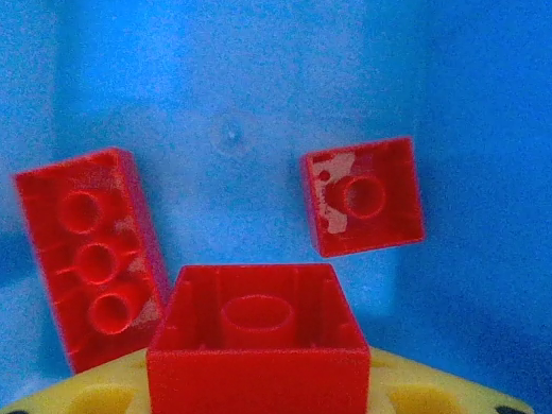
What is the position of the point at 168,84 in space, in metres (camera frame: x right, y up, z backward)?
(-0.037, 0.042, -0.142)

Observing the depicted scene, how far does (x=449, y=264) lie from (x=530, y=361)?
0.04 metres

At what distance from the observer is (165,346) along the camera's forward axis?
2.47 inches

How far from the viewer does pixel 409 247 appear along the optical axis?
0.14 m

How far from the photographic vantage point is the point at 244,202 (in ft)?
0.48

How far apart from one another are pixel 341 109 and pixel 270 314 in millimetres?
87

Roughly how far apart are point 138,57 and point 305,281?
101 mm

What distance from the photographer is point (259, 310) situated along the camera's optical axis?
82mm

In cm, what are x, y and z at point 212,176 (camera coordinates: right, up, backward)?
(-2.2, 1.1, -14.5)

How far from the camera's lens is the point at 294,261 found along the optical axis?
149 mm

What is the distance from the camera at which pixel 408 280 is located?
14.2 cm

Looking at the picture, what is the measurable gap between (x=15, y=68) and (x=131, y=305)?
0.255ft

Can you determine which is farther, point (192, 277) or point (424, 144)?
point (424, 144)

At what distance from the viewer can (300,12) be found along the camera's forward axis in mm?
143

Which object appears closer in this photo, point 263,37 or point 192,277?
point 192,277

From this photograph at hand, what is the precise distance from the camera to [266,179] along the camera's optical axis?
14.6 cm

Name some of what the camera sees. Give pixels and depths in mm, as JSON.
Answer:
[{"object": "red lego", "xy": [259, 366], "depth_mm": 58}]

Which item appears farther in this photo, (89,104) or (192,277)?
(89,104)
